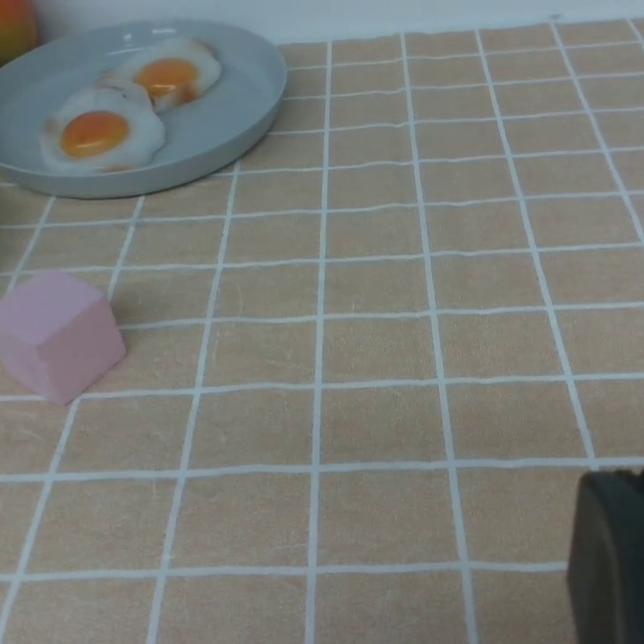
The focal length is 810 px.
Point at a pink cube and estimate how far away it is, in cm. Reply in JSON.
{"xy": [52, 325], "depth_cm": 30.4}
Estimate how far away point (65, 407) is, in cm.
32.0
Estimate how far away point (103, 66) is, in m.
0.52
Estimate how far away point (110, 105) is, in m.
0.46
